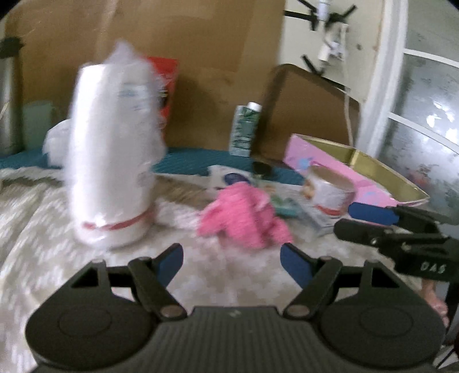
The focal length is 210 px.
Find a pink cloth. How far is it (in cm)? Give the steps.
Pixel: (243, 211)
Endpoints: (209, 205), (287, 225)
Apparent span = √((287 - 209)² + (225 - 205)²) = 81 px
Actual span ≈ 7.8 cm
Depth = focal length · actual span / apparent span = 210 · 7.8 / 81 = 20.2 cm
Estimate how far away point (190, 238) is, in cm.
20.3
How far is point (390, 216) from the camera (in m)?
0.188
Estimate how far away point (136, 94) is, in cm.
13.4
